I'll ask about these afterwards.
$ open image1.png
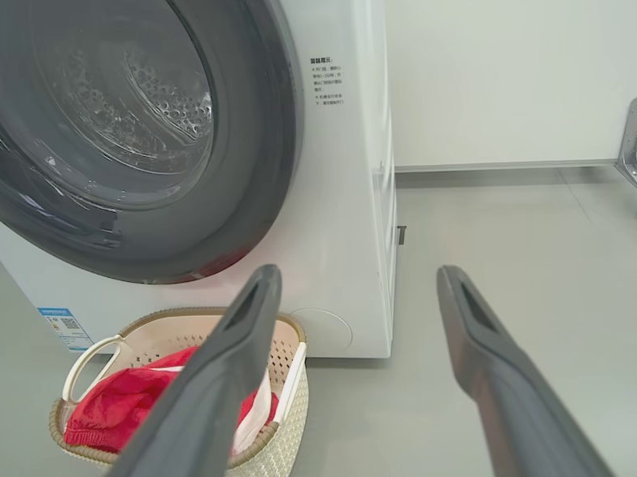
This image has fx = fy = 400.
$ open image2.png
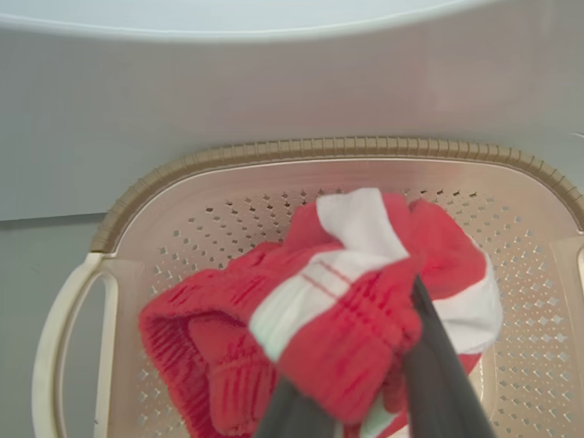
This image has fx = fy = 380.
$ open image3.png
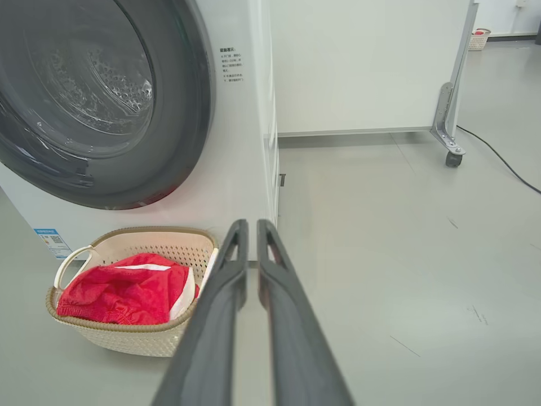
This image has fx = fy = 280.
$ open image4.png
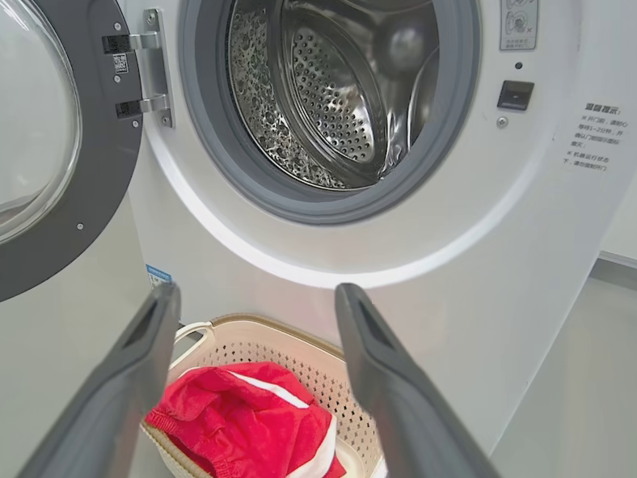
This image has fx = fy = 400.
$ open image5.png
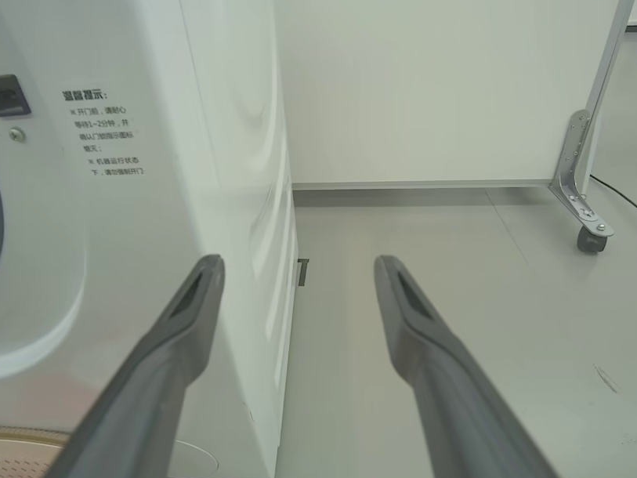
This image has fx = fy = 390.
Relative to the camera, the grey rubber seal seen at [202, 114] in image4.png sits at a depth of 47 cm.
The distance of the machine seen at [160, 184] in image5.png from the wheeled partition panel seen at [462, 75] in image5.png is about 70 cm.
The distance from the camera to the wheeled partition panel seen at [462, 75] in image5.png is 73 cm.
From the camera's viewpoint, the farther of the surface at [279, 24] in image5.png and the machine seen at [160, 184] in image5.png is the surface at [279, 24] in image5.png.
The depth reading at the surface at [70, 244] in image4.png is 43 cm.
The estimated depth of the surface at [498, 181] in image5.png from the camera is 87 cm.
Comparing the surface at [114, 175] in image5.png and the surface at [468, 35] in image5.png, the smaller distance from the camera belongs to the surface at [114, 175] in image5.png.
